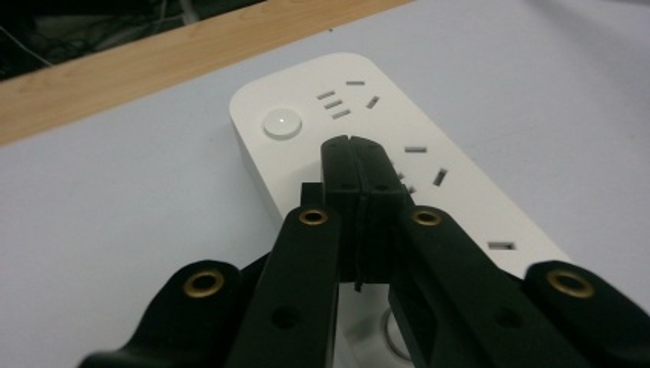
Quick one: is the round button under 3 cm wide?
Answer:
Yes
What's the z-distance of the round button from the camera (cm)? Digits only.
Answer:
13
